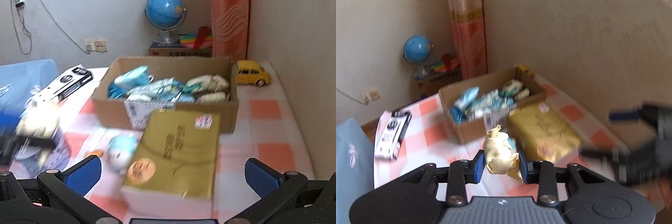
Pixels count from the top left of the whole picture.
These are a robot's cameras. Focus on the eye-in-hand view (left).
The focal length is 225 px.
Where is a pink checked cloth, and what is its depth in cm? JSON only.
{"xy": [268, 111], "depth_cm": 38.0}
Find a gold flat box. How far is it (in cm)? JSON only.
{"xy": [178, 150], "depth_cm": 24.9}
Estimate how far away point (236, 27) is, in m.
0.82
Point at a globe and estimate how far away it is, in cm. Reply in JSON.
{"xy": [164, 10], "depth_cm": 102.0}
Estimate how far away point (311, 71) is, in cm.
30.4
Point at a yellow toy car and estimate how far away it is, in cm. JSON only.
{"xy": [252, 77], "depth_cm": 44.3}
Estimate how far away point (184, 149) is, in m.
0.25
